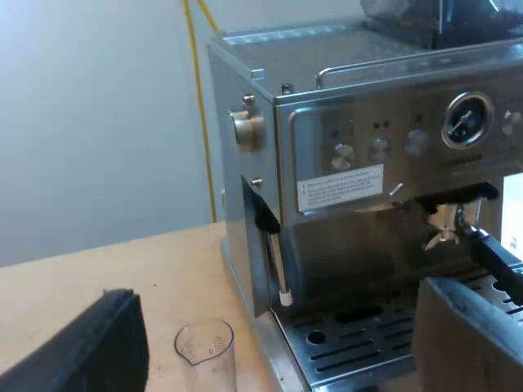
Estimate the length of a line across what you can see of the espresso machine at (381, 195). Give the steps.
True size ≈ 29.8 cm
Opposite edges: (222, 197), (501, 194)
Size in the image = √((501 - 222)² + (197 - 194)²) = 279 px
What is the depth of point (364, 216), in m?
0.53
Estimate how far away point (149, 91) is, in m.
1.09
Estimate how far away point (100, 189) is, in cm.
114.1
